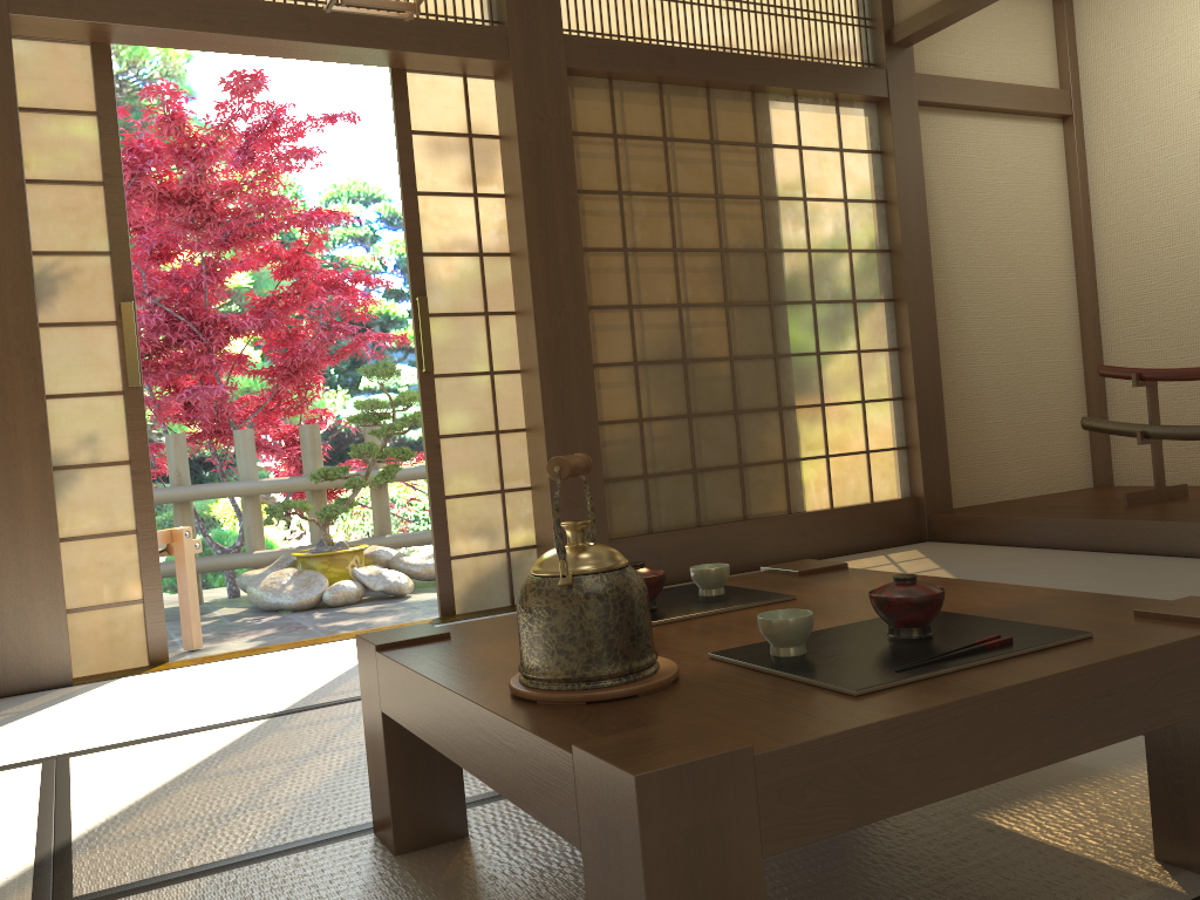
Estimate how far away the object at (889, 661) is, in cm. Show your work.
Endpoints: (710, 657), (1091, 635)
Real size: about 50.8 cm
Size in pixels = sqrt((1091 - 710)^2 + (657 - 635)^2) = 382 px
Focal length: about 1040 px
Distance = focal length * real size / size in pixels = 1040 * 50.8 / 382 = 138.3 cm
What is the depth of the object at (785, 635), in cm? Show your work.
Endpoints: (757, 623), (813, 623)
Real size: about 7.4 cm
Size in pixels = 813 - 757 = 56 px
Distance = focal length * real size / size in pixels = 1040 * 7.4 / 56 = 137.4 cm
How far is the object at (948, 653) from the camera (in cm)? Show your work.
Endpoints: (896, 671), (1001, 635)
Real size: about 13.8 cm
Size in pixels = sqrt((1001 - 896)^2 + (671 - 635)^2) = 111 px
Distance = focal length * real size / size in pixels = 1040 * 13.8 / 111 = 129.3 cm
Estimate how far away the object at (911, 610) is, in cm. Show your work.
Endpoints: (869, 597), (944, 597)
Real size: about 10.2 cm
Size in pixels = 944 - 869 = 75 px
Distance = focal length * real size / size in pixels = 1040 * 10.2 / 75 = 141.4 cm
